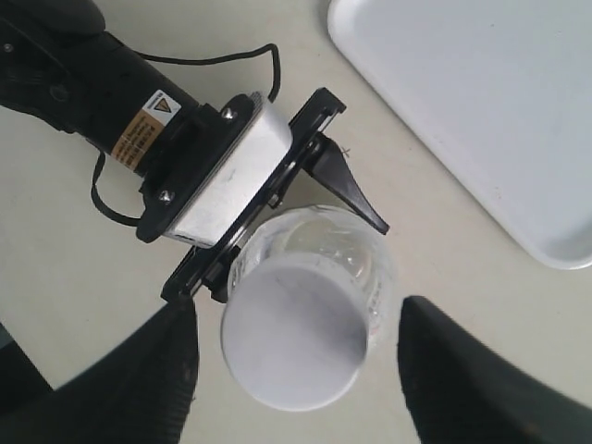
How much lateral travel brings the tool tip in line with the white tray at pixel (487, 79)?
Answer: Right 13.9 cm.
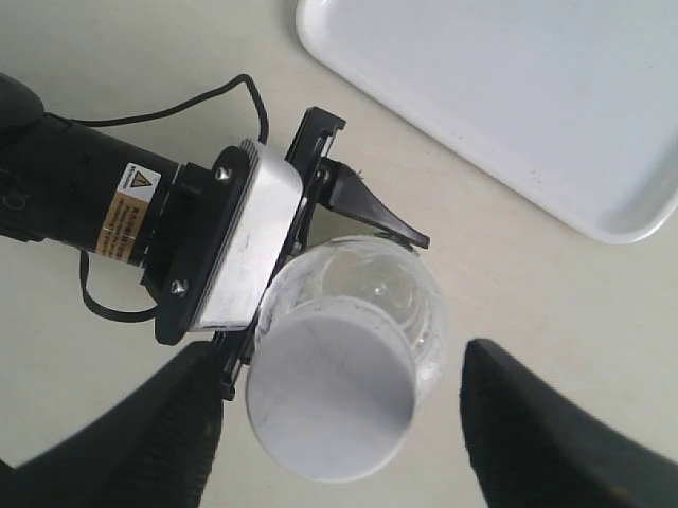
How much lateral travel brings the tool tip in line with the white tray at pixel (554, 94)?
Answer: Right 13.6 cm.
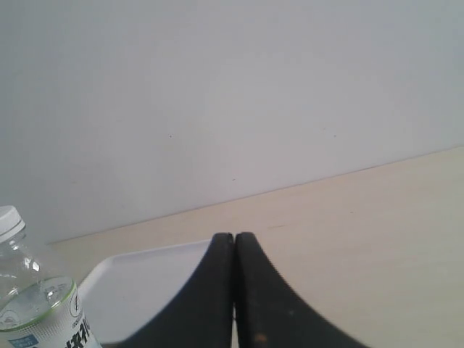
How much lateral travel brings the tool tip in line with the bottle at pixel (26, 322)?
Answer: Left 15.5 cm.
